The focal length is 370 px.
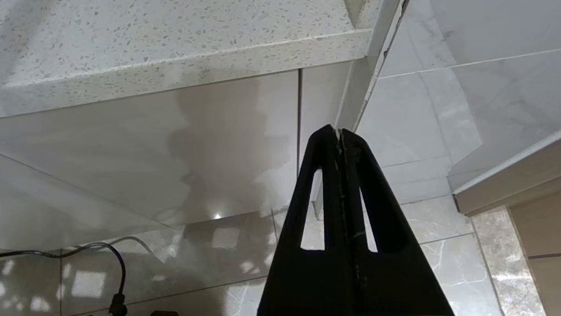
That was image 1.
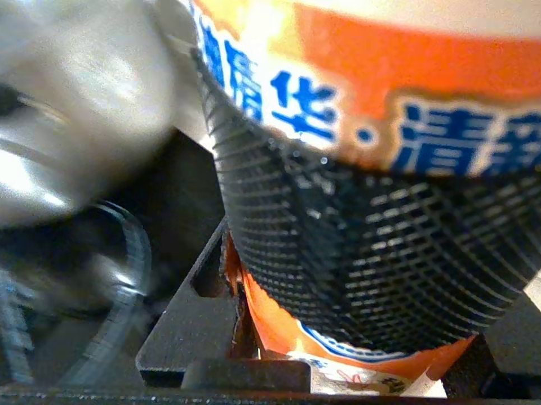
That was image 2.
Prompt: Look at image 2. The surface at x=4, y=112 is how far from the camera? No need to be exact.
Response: 0.24 m

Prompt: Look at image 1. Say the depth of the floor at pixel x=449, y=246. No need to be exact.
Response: 1.07 m

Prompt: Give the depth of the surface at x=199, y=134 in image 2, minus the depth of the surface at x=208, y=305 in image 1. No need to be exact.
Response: -0.69 m

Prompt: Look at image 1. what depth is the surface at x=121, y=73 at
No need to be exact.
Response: 0.30 m

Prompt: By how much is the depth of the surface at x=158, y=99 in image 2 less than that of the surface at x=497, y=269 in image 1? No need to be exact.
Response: 0.73 m

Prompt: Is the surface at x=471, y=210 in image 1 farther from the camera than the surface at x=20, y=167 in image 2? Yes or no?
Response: yes

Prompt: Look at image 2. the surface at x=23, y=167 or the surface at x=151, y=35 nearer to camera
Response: the surface at x=23, y=167

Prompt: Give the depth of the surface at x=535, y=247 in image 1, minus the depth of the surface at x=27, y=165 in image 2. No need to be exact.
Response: 0.73 m

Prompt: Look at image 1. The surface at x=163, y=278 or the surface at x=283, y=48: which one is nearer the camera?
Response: the surface at x=283, y=48

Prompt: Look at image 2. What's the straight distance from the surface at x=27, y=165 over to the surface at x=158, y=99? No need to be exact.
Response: 0.11 m

